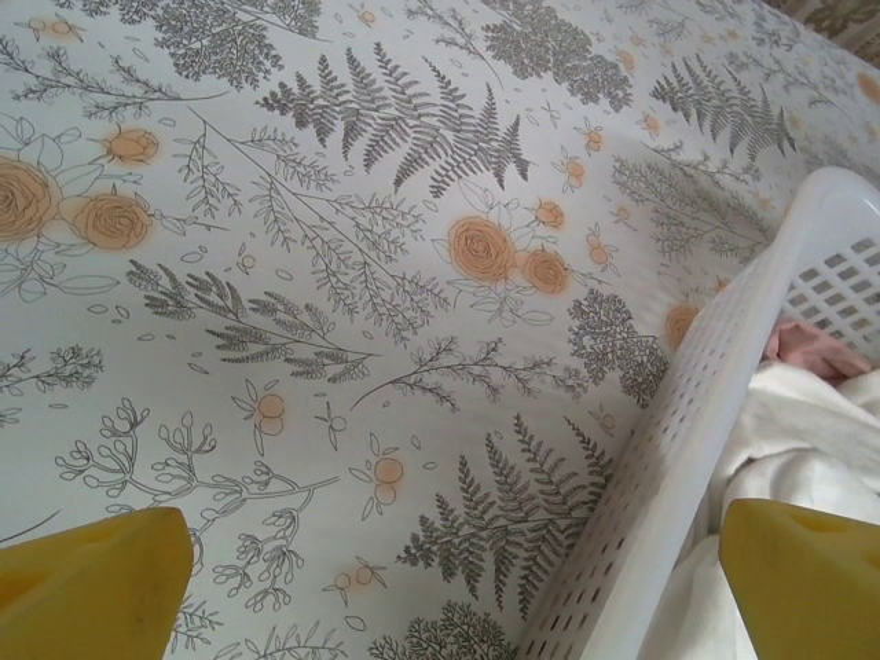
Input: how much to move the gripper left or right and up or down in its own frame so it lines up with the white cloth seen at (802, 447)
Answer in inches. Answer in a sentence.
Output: The gripper should go 6.3 inches to the right and 3.2 inches down.
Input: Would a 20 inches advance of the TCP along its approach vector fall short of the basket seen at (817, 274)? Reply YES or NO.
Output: NO
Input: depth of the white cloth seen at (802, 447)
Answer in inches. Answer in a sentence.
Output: It's 9.5 inches away.
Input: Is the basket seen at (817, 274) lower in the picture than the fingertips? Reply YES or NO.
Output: NO.
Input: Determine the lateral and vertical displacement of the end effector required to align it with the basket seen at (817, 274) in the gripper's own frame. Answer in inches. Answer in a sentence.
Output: The in-plane displacement from the gripper axis to the basket seen at (817, 274) amounts to 8.1 inches to the right and 1.2 inches down.
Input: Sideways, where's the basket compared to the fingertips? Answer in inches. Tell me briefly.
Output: From here, 8.1 inches to the right.
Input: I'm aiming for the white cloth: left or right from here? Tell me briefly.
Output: Right!
